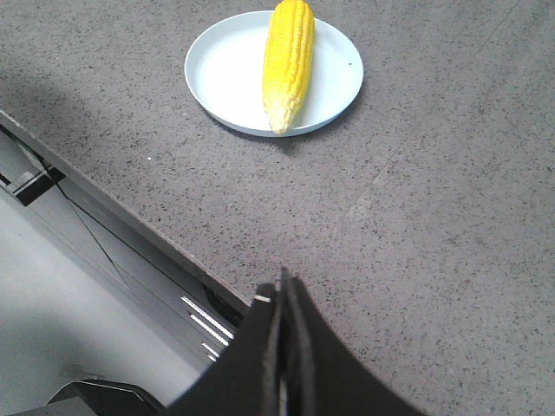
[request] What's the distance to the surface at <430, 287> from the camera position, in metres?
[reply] 0.335 metres
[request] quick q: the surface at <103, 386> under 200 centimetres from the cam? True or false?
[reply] True
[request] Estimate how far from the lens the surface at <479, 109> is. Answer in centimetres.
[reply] 44.4 centimetres
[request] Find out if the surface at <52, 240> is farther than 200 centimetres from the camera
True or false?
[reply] False
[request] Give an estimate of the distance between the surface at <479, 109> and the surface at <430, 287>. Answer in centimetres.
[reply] 21.3 centimetres
